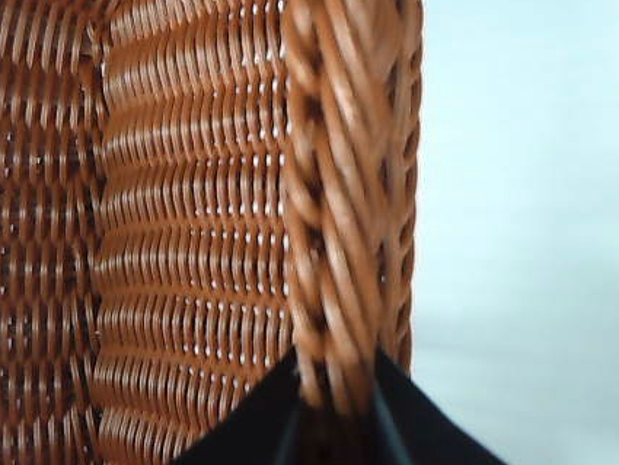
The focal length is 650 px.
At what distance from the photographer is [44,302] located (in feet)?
0.807

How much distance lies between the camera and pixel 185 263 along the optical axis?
219mm

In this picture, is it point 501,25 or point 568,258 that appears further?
point 501,25

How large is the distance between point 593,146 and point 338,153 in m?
0.220

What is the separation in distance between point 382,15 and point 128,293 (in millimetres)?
161

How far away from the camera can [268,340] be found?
19.4 centimetres

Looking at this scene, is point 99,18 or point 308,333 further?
point 99,18

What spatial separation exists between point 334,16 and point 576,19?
250mm

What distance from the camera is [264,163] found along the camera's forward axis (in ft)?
0.647

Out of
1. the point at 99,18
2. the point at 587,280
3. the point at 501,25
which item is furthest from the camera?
the point at 501,25

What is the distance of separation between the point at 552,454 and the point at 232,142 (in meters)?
0.176

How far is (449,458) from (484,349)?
0.209m

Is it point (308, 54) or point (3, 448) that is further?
point (3, 448)

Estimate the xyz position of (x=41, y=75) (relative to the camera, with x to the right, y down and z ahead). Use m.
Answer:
(-0.098, -0.058, 0.247)

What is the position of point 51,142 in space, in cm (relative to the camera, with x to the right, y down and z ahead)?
(-9.5, -3.4, 24.9)

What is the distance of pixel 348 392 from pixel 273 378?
13 millimetres

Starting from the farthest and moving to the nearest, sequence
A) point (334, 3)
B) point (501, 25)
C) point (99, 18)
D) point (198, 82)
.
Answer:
point (501, 25) → point (99, 18) → point (198, 82) → point (334, 3)

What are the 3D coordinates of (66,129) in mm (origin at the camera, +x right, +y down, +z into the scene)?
(-91, -39, 251)

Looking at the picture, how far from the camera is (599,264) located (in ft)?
0.891

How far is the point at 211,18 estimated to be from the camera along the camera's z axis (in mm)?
216

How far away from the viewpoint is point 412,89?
14.0 cm

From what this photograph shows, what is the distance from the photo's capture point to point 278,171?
0.635 feet

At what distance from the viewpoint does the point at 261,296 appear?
0.643ft
